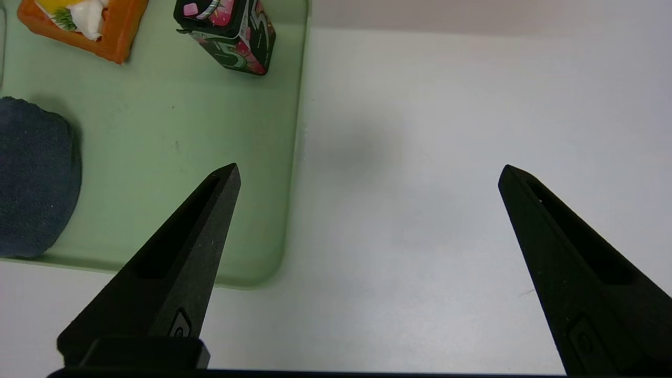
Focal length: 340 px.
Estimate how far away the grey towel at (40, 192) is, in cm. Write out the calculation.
Actual span ~ 12.1 cm
Edges: (40, 108), (40, 254)
Span in pixels = 254 - 108 = 146 px
Depth = focal length * actual span / span in pixels = 340 * 12.1 / 146 = 28.2 cm
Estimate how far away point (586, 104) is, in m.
0.29
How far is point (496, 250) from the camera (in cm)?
27.9
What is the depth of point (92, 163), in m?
0.30
